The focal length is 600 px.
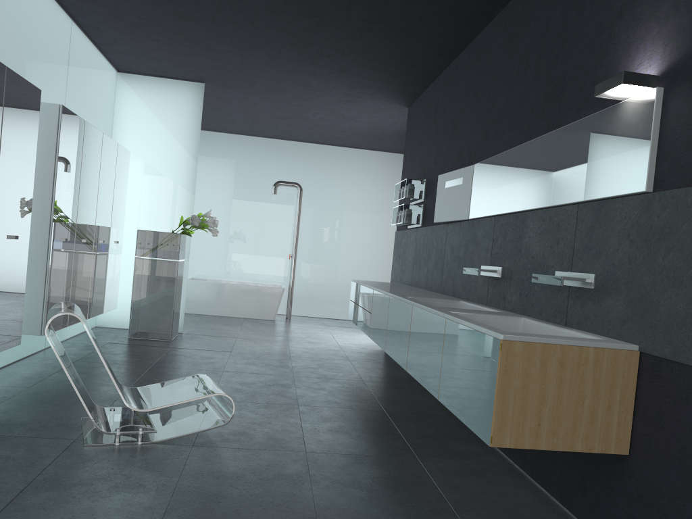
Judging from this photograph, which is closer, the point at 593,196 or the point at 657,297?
the point at 657,297

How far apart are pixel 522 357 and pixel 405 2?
3925mm

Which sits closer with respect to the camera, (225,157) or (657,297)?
(657,297)

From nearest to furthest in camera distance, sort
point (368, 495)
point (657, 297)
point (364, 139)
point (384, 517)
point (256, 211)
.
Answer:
1. point (657, 297)
2. point (384, 517)
3. point (368, 495)
4. point (364, 139)
5. point (256, 211)

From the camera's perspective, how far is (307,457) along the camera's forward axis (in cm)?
410

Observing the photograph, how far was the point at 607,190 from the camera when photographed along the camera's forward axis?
11.2 feet

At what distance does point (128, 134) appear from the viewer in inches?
348

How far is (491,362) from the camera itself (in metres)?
3.01

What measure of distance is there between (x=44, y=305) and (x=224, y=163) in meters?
7.53

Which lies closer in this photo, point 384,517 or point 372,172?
point 384,517

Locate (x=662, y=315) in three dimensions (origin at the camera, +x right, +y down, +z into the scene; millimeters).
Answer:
(1510, 204, 2857)

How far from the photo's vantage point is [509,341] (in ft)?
9.62

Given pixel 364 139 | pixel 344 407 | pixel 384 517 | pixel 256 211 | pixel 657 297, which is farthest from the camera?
pixel 256 211

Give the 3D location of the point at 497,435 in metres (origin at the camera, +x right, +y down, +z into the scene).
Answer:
(0.75, 0.80, 2.94)

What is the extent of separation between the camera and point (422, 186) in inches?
306

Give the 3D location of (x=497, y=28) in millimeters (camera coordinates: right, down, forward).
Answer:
(1414, -2283, 5609)

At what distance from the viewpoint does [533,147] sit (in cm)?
446

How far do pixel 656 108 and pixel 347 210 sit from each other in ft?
33.6

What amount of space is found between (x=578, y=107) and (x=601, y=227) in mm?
937

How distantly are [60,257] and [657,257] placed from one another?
5359 millimetres

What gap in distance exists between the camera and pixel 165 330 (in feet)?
27.0

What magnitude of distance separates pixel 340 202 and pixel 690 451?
35.7 ft

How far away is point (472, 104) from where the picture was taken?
6129 millimetres
